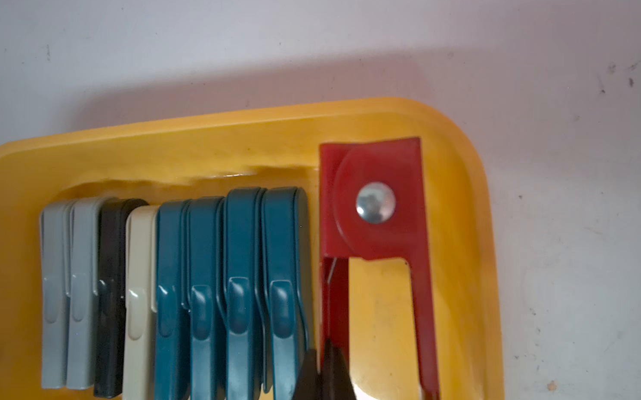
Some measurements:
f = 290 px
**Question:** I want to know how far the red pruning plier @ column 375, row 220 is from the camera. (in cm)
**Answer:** 7.8

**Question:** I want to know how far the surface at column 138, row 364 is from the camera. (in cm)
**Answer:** 21.8

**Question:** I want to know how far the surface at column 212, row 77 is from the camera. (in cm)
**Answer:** 25.3

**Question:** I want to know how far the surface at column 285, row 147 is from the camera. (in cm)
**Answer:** 20.8

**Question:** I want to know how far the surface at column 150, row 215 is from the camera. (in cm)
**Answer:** 22.8

